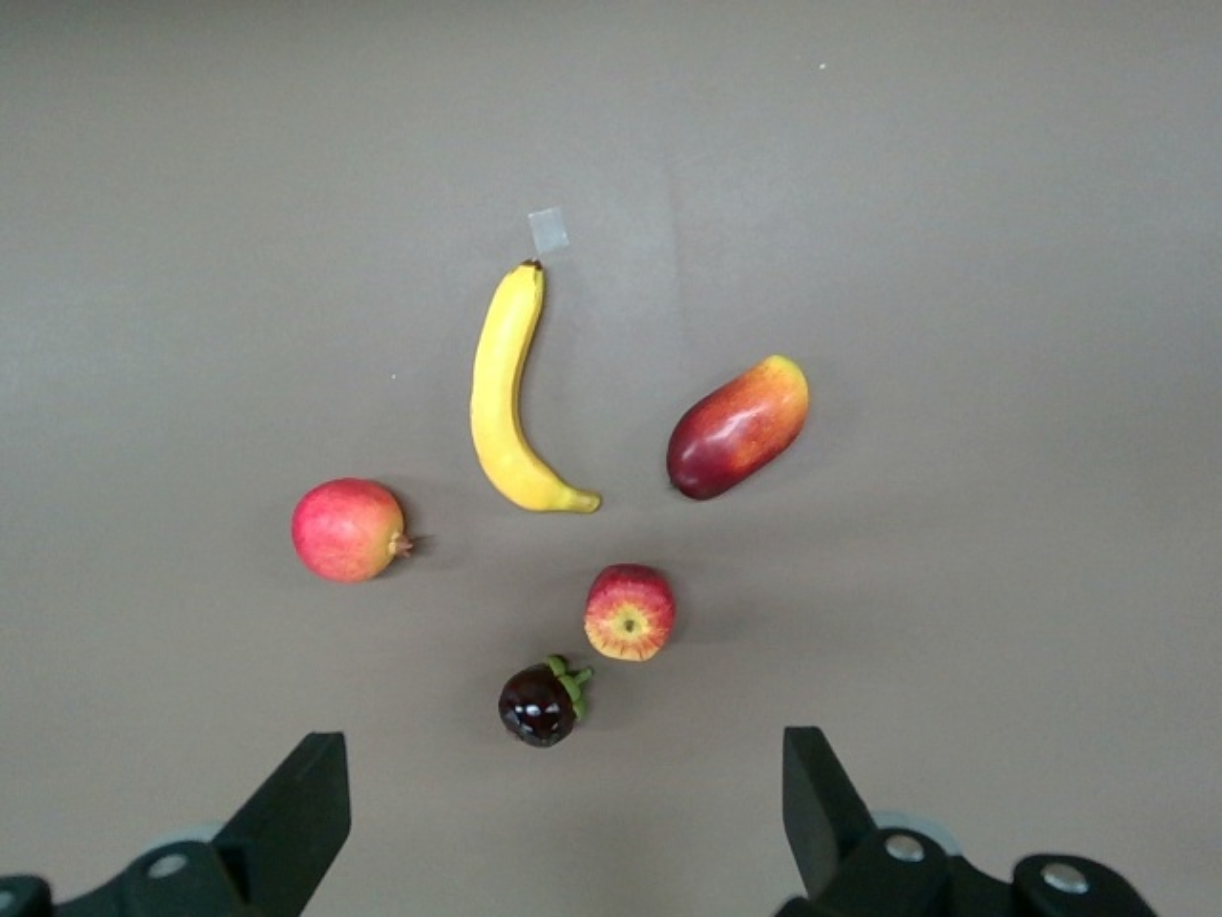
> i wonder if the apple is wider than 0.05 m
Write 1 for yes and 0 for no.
1
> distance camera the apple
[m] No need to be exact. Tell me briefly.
Estimated at 0.52 m.
